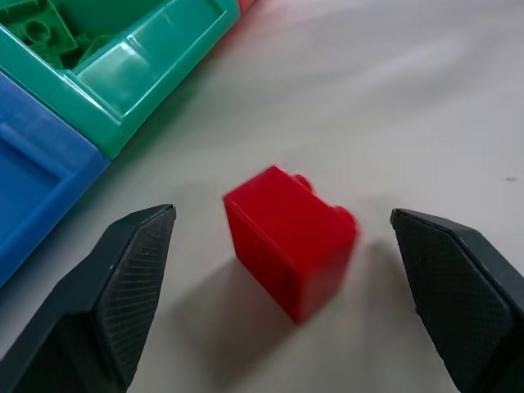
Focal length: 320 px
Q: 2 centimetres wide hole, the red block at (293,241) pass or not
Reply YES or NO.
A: NO
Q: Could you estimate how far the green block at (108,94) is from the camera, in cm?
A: 12.3 centimetres
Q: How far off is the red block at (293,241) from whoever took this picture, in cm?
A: 8.1 centimetres
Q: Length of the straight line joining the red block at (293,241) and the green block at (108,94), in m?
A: 0.094 metres
